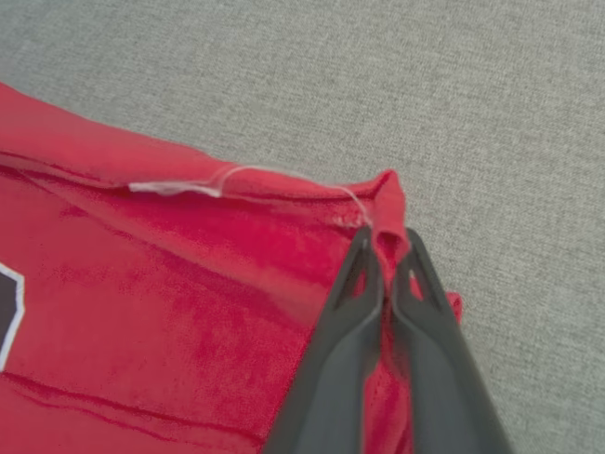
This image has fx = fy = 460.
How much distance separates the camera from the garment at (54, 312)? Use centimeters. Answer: 17.9
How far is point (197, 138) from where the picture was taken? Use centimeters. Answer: 19.5
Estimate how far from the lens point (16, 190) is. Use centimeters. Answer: 20.0
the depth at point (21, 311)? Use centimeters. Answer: 18.2
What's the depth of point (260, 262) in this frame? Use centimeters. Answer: 15.8
